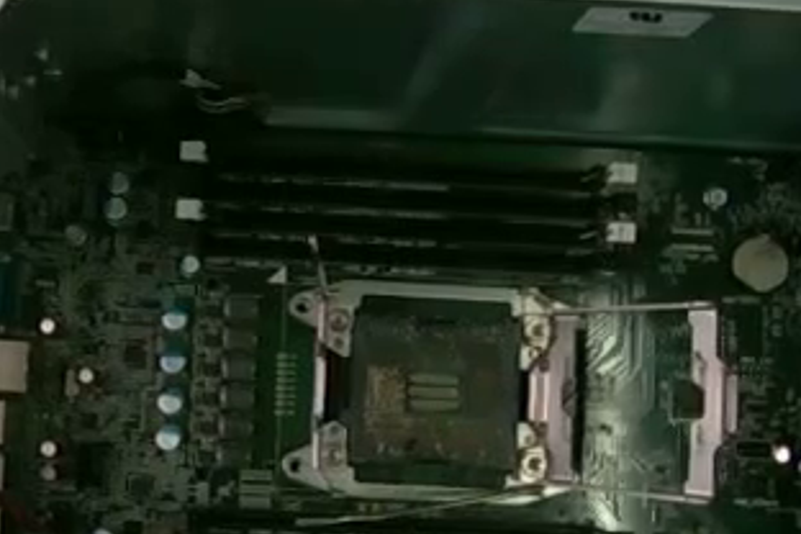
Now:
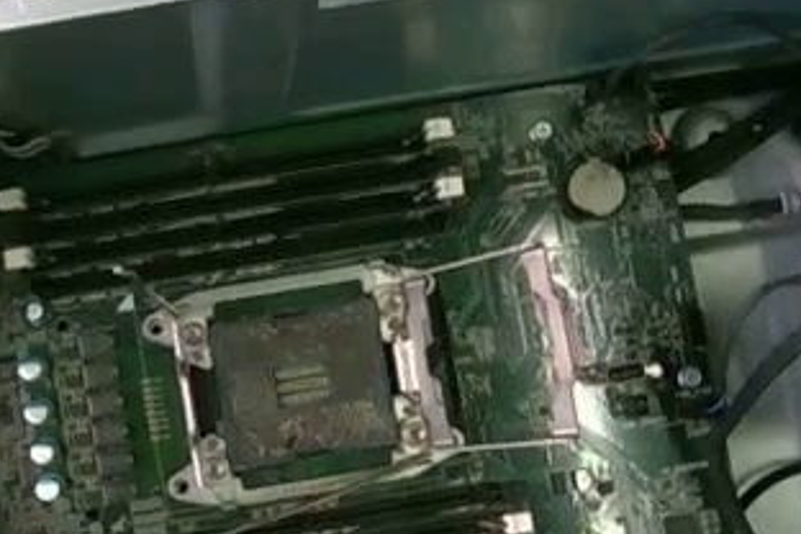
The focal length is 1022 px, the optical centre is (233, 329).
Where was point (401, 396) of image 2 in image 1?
[527, 424]
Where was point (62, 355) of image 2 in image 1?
[206, 312]
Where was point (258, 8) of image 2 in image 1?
[519, 17]
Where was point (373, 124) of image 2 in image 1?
[552, 155]
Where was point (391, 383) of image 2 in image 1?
[519, 410]
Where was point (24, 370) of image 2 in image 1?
[168, 320]
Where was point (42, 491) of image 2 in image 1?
[162, 440]
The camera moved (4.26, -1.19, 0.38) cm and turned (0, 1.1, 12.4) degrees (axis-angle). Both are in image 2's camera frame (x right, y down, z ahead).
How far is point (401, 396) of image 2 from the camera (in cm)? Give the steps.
In image 1: (527, 424)
Lens distortion: small
With the camera's turn undone = (527, 424) rotated by (0, -1.1, -12.4) degrees = (519, 361)
Shift in x = 519 - 401 = 118 px
Pixels from centre = 519 - 233 = 286 px
Depth = (focal length * move right - pixels from centre * move ahead) / shift = (1022 * 4.26 - 286 * 0.38) / 118 = (4353.72 - 108.68) / 118 = 4245.04 / 118 = 36.0 cm
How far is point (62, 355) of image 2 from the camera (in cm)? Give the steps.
In image 1: (206, 312)
Lens distortion: small
With the camera's turn undone = (206, 312) rotated by (0, -1.1, -12.4) degrees = (183, 320)
Shift in x = 183 - 62 = 121 px
Pixels from centre = 183 - 233 = -50 px
Depth = (focal length * move right - pixels from centre * move ahead) / shift = (1022 * 4.26 - (-50) * 0.38) / 121 = (4353.72 - (-19)) / 121 = 4372.72 / 121 = 36.1 cm
